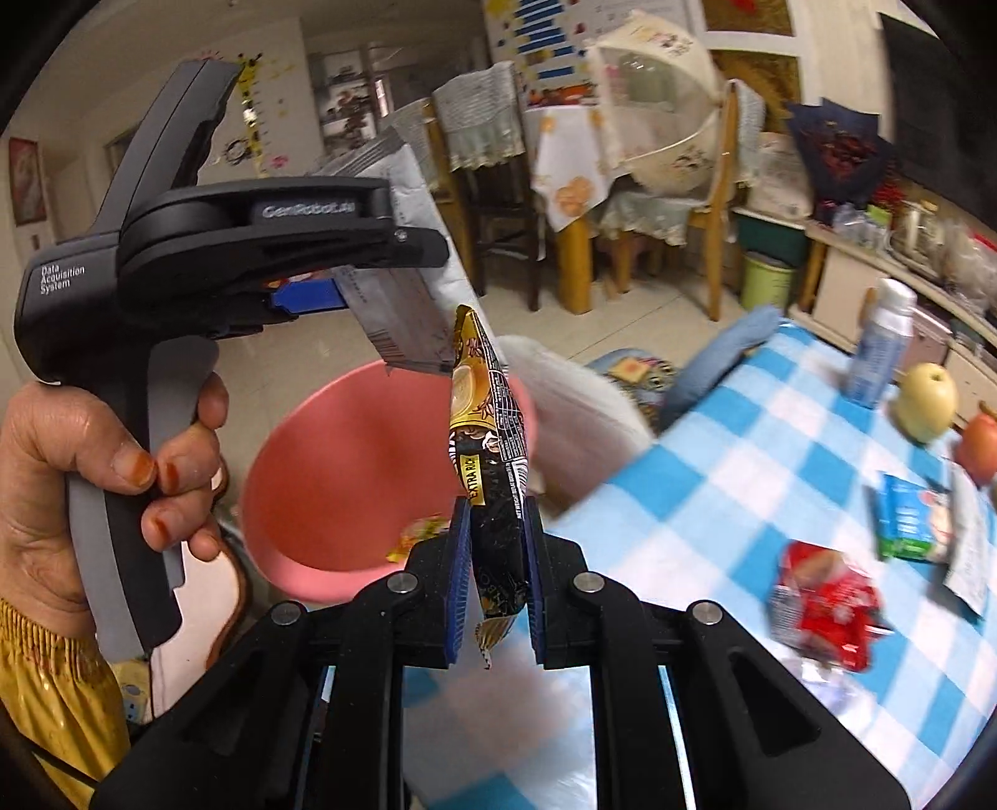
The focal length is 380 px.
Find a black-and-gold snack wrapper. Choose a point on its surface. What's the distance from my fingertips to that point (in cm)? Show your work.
Where the fingertips would meet: at (504, 517), depth ≈ 12.9 cm
Black-and-gold snack wrapper: at (486, 417), depth ≈ 12.8 cm
Ahead = object depth - fingertip depth = 12.8 - 12.9 = -0.1 cm
Right of the fingertips ≈ -0.6 cm
Down from the fingertips ≈ -3.5 cm
Distance = √(ahead² + right² + down²) = √((-0.1)² + (-0.6)² + (-3.5)²) = 3.6 cm
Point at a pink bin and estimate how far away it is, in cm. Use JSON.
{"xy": [358, 462], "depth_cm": 34.2}
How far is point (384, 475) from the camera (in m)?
0.361
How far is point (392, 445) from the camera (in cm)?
35.4
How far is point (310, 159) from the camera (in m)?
2.322
